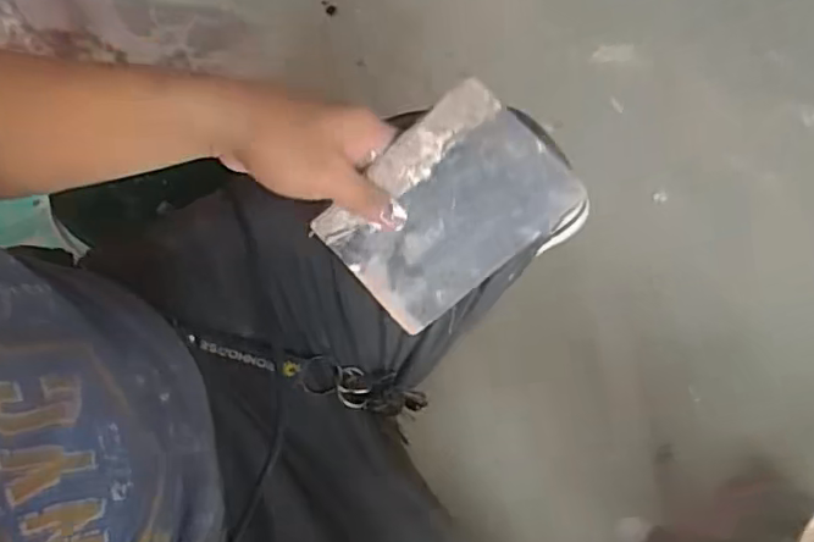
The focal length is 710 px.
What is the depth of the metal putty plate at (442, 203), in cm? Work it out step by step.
Edges: (369, 294), (541, 135)
Actual span ≈ 13.9 cm
Apparent span = √((541 - 369)² + (294 - 135)²) = 234 px
Depth = focal length × actual span / apparent span = 710 × 13.9 / 234 = 42.2 cm
